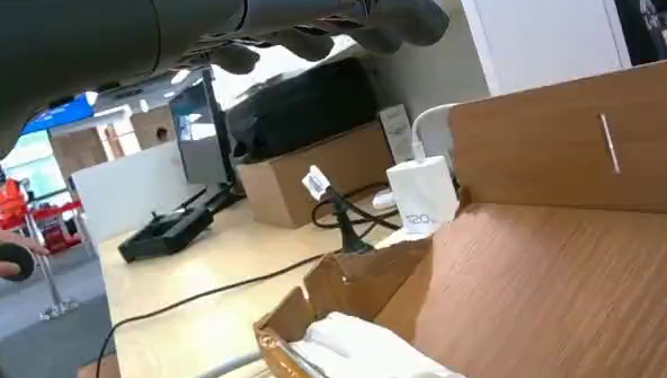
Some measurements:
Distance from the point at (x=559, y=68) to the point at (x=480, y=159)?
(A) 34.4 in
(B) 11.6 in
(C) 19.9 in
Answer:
B
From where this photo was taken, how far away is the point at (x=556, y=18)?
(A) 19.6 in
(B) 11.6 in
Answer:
A
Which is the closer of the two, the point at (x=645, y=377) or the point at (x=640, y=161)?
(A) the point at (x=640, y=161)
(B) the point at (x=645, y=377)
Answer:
B
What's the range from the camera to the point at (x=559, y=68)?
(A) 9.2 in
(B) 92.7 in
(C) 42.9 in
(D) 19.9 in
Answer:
D
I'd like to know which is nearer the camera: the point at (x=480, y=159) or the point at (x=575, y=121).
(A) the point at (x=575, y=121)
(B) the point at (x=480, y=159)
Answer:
A
